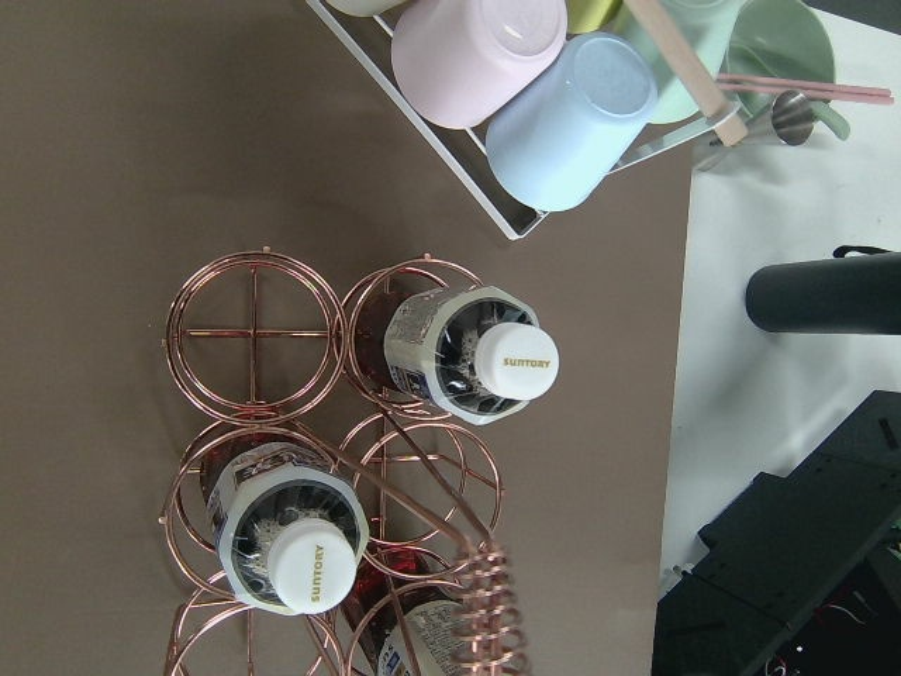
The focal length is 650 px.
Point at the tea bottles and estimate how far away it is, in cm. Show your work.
Pixel: (479, 358)
Opposite edges: (434, 403), (485, 287)
Apparent span = sqrt((485 - 434)**2 + (403 - 287)**2) = 127 px
Physical span ~ 5.7 cm
Distance = focal length * physical span / apparent span = 650 * 5.7 / 127 = 29.2 cm
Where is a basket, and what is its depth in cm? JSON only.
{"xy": [255, 334], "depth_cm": 43.5}
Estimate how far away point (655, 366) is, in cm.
53.4
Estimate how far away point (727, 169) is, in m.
0.67
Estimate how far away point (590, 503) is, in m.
0.52
